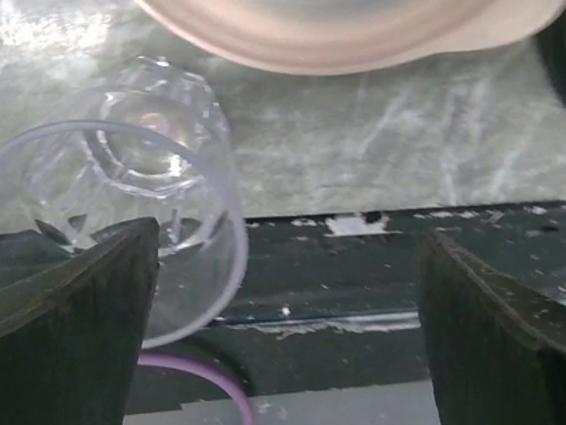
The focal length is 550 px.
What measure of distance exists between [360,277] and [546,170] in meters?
0.109

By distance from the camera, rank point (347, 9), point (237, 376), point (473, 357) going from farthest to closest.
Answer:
point (237, 376) > point (347, 9) > point (473, 357)

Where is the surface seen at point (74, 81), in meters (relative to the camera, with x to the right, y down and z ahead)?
(-0.088, -0.055, 0.232)

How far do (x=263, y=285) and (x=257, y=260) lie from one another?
16 mm

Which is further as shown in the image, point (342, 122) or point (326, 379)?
point (326, 379)

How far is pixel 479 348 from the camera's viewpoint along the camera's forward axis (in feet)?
0.303

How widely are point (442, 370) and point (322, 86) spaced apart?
150mm

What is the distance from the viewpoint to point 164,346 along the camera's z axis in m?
0.305

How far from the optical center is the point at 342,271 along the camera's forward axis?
0.291 m

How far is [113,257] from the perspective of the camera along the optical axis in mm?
118

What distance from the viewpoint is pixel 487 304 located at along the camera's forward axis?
91 mm

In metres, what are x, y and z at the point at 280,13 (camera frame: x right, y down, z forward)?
(-0.001, -0.078, 0.211)

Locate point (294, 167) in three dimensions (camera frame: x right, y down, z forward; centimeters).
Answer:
(0.5, -2.1, 25.9)

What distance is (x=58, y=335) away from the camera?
0.094 meters

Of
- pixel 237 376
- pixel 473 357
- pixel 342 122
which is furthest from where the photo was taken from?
pixel 237 376

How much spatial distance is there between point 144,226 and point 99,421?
0.153ft

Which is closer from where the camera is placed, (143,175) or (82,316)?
(82,316)

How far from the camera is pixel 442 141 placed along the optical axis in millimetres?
256

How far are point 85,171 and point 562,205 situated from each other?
235mm

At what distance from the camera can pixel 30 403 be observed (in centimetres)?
8.6

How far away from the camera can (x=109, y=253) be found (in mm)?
119

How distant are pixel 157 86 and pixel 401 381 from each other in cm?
22.2

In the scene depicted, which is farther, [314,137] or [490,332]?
[314,137]
